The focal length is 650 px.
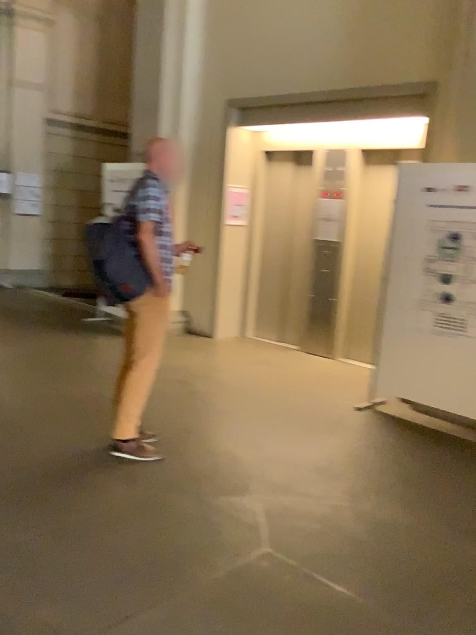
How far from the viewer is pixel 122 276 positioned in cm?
359

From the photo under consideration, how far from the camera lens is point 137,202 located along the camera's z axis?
3626 mm

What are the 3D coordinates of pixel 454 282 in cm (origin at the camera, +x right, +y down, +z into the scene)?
(156, -25, 470)

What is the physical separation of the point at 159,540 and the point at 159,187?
1927mm

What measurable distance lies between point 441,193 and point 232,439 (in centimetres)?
235

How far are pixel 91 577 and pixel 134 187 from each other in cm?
208

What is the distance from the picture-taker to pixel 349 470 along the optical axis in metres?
3.89

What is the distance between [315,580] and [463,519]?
1078 millimetres

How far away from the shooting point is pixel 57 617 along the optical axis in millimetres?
2328

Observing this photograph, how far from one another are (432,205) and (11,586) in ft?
12.4

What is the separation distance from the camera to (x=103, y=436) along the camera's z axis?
4.15m

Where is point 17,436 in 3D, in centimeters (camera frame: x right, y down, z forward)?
(-136, 73, 400)

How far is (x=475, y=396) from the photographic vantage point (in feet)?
15.3

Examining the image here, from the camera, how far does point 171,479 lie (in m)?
3.58

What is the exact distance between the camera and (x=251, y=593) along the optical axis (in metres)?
2.58

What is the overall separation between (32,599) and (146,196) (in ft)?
7.01

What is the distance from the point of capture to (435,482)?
3807 mm

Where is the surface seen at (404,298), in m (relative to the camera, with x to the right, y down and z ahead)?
(1.27, -0.15, 4.96)
